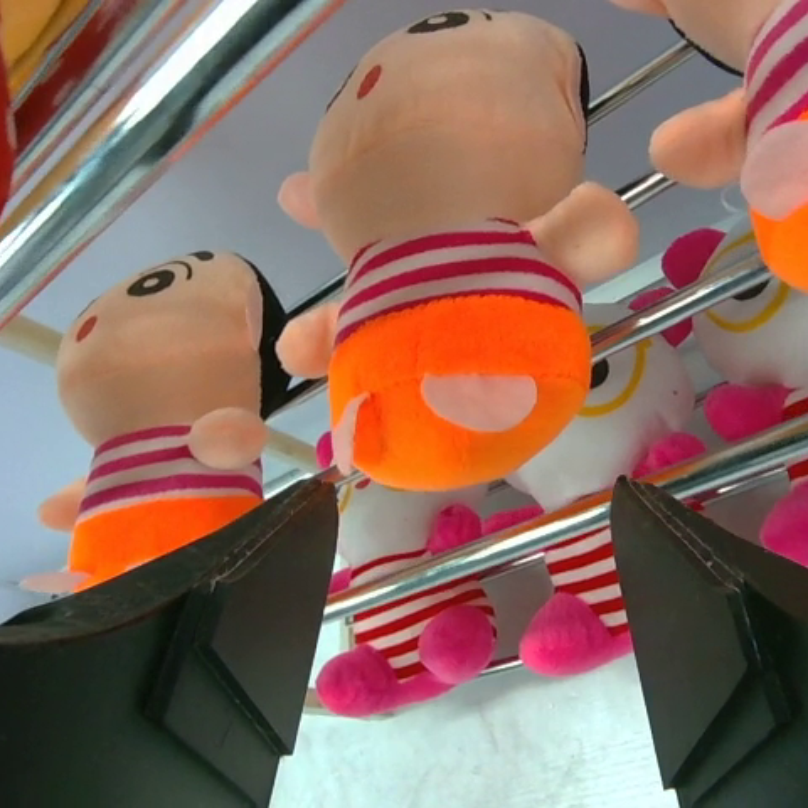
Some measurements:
To bring the tool in line with the orange-bottomed doll at [172, 377], nudge it left.
The stuffed toy at [441, 186] is located 0.101 meters from the end effector's fingertips.
Relative to the end effector, the chrome rod at [236, 41] falls on the left.
Ignoring sideways offset, the orange-bottomed doll at [172, 377] is ahead of the fingertips along the approach axis by 0.101 meters.
